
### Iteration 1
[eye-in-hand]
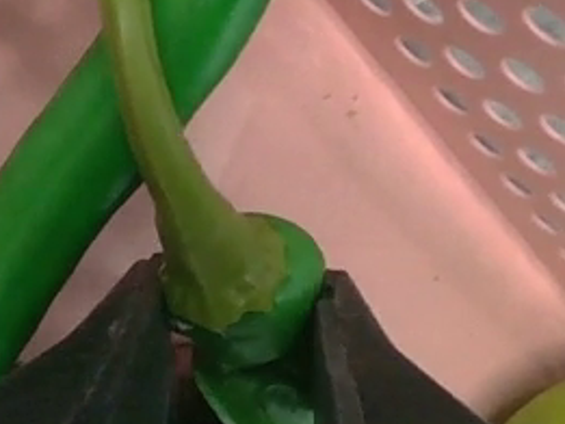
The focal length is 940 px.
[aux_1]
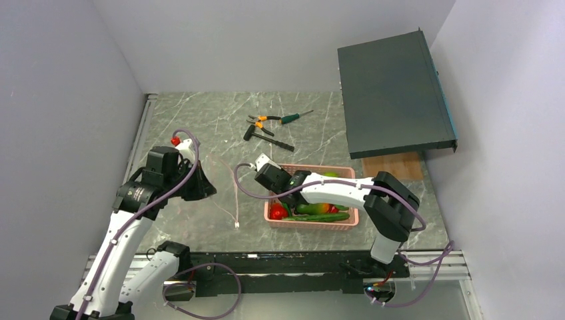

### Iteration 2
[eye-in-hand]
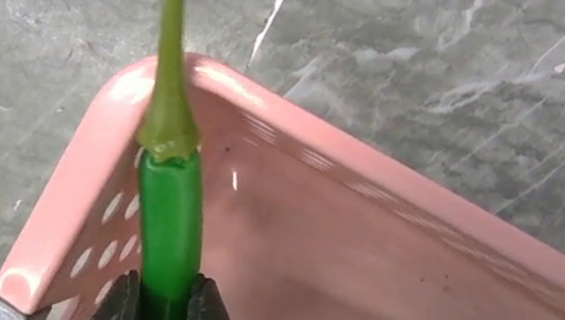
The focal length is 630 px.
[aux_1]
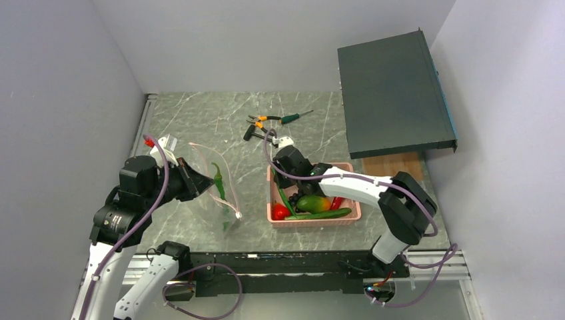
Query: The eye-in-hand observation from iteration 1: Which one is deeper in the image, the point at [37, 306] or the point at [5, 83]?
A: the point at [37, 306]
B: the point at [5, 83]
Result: B

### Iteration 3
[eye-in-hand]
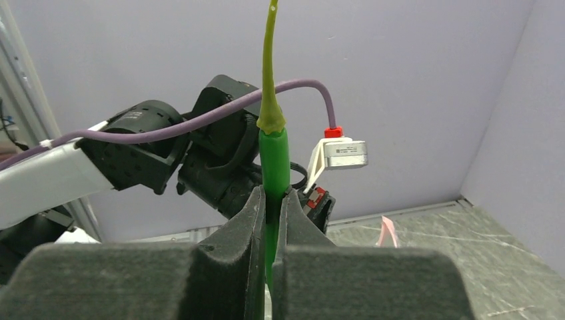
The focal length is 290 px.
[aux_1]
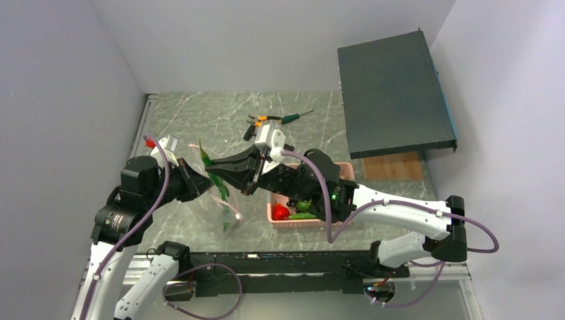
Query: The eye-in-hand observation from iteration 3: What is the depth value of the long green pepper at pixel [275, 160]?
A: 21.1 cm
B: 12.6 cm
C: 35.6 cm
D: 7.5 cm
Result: B
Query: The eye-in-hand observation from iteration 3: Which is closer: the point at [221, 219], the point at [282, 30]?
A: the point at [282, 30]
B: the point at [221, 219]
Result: A
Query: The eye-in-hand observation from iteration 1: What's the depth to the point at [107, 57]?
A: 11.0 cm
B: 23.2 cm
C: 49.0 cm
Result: A
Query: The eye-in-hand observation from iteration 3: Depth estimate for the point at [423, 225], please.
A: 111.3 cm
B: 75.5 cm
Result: B
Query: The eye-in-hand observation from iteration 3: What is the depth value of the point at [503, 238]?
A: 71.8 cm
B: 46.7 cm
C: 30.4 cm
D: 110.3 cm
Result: A
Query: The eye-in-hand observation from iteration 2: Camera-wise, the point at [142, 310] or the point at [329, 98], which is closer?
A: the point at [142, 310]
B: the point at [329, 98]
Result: A
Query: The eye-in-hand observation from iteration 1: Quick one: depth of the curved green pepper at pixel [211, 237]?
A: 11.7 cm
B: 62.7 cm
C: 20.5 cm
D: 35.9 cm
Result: A
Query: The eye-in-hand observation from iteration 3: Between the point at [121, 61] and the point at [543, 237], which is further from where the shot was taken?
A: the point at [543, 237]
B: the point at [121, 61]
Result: A
